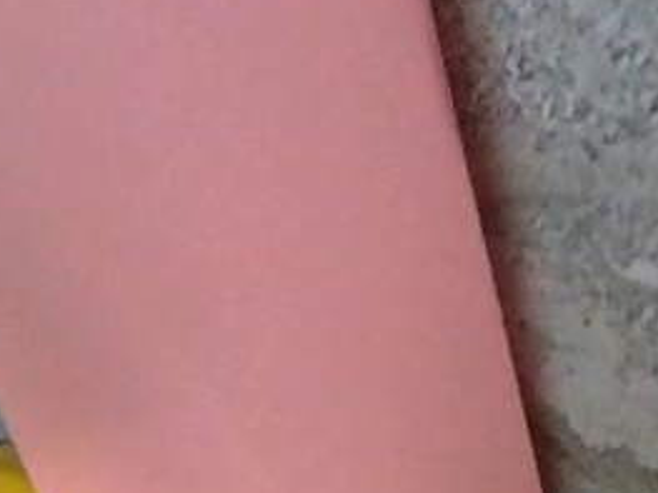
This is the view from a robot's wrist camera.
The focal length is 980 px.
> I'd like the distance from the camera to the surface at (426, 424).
0.082 meters from the camera.
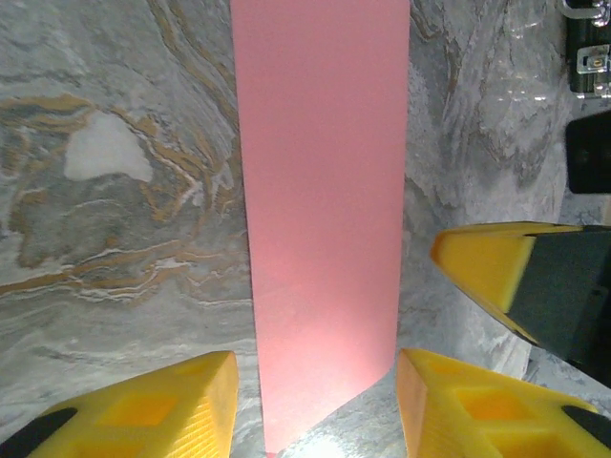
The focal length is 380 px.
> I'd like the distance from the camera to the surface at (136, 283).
0.110 meters from the camera.
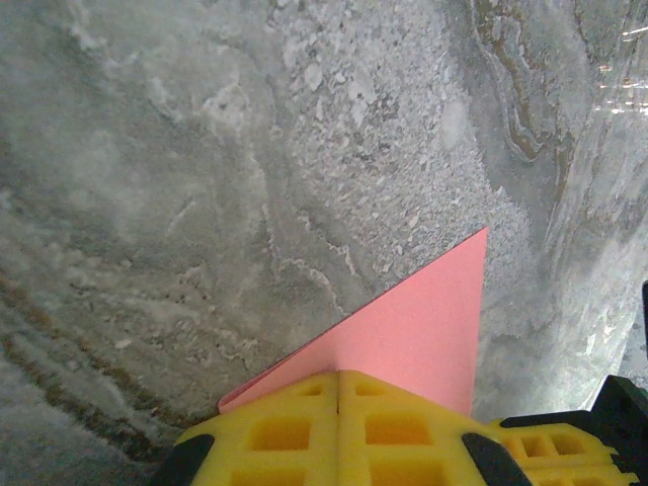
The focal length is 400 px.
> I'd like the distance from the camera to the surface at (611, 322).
0.367 meters from the camera.
